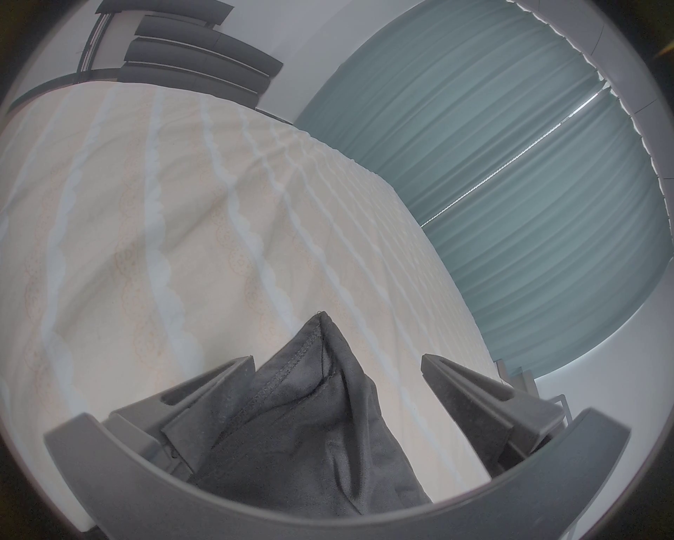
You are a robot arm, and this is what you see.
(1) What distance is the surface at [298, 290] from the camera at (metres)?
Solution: About 0.160 metres.
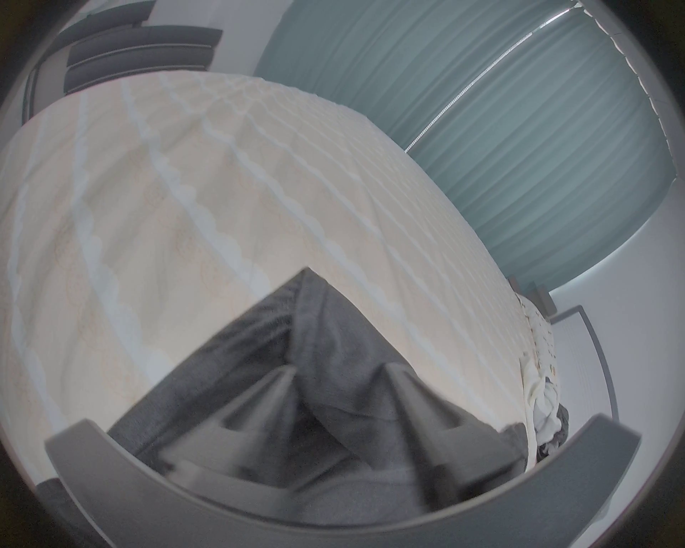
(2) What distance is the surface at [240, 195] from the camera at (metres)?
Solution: About 0.135 metres.
